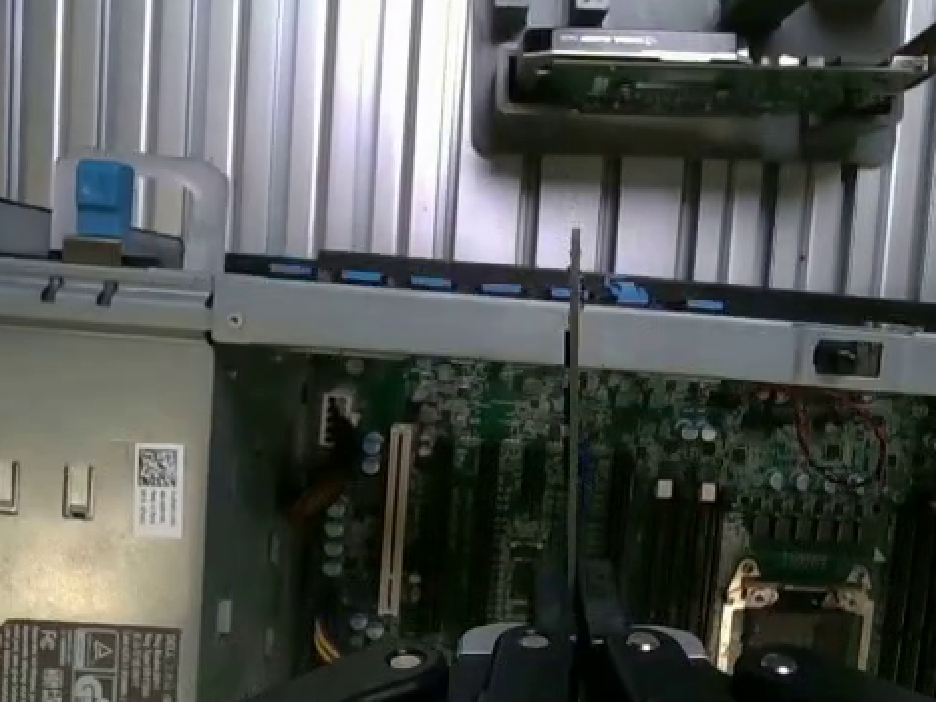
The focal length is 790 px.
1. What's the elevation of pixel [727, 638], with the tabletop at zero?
approximately 2.2 centimetres
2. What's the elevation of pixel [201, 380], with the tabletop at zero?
approximately 16.4 centimetres
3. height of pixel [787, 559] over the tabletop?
approximately 1.9 centimetres
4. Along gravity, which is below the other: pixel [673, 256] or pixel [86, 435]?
pixel [673, 256]
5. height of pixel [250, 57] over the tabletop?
approximately 0.0 centimetres
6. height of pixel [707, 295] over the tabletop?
approximately 2.0 centimetres
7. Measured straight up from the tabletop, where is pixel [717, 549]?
approximately 2.4 centimetres
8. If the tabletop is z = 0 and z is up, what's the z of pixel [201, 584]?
approximately 16.3 centimetres
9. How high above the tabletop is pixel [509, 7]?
approximately 2.8 centimetres
